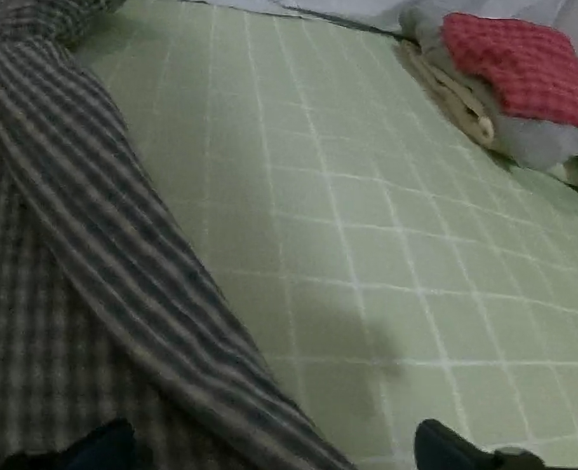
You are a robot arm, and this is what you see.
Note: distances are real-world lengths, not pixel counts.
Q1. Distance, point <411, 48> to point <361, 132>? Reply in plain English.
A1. 30.7 centimetres

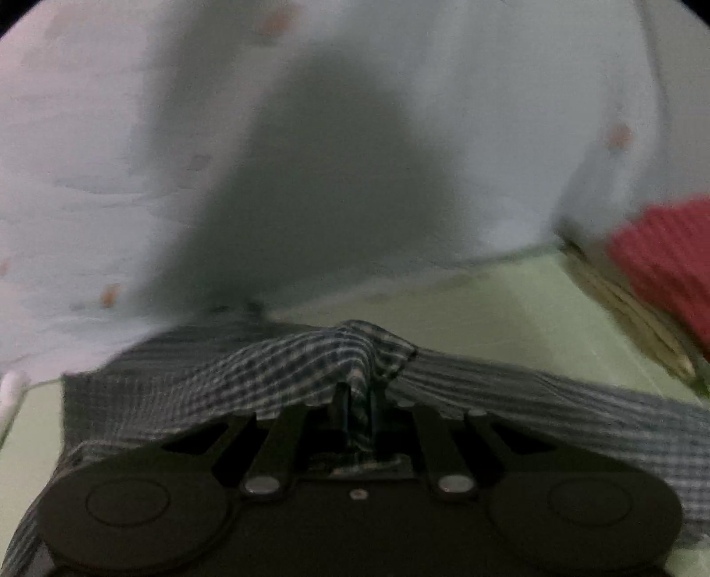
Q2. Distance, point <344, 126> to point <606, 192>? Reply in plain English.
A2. 40.5 centimetres

